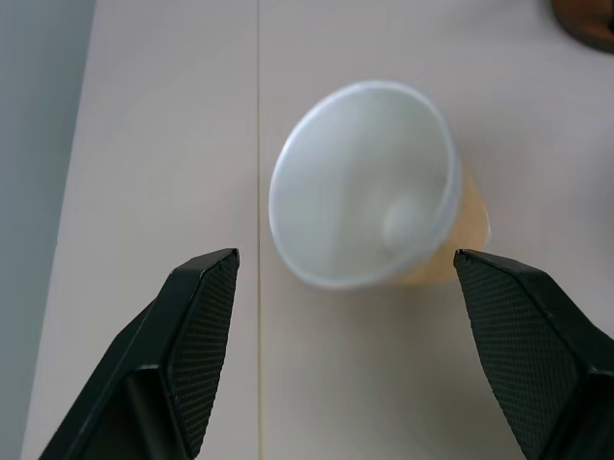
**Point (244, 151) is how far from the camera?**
30.2 cm

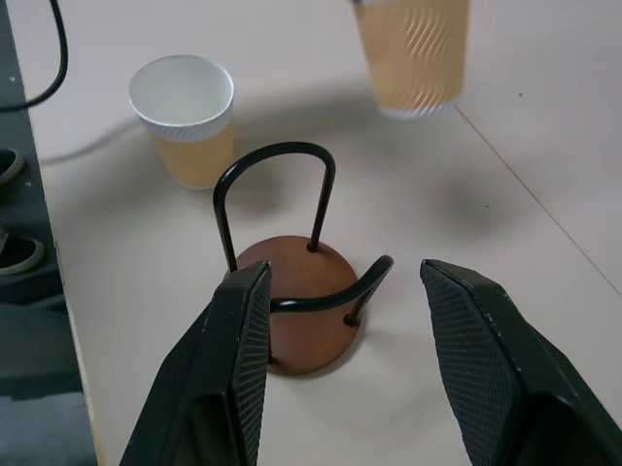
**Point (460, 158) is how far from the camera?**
37.2 cm

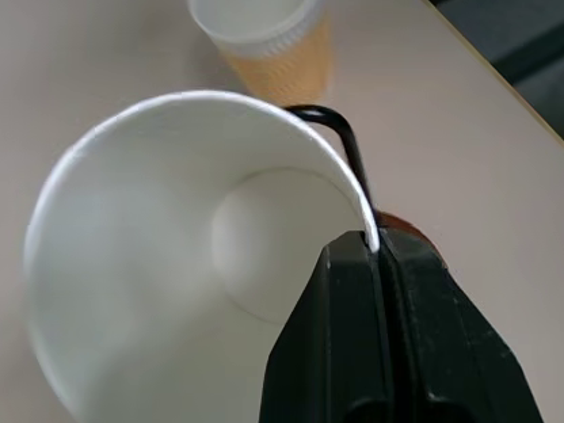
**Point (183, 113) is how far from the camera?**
10.4 cm

